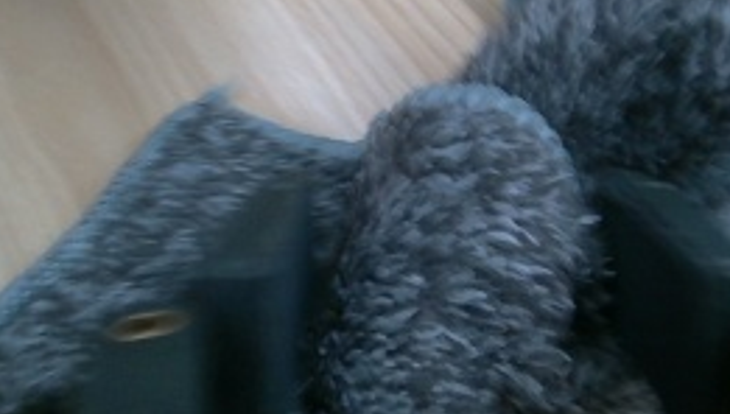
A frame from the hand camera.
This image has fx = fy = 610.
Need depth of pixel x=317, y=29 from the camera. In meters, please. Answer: 0.16 meters
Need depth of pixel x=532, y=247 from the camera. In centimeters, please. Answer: 8 centimeters
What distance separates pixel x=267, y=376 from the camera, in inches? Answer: 3 inches
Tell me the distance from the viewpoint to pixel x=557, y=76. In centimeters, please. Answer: 10 centimeters
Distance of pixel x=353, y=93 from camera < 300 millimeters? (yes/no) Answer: yes
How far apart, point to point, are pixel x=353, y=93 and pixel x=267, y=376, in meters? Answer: 0.09 meters
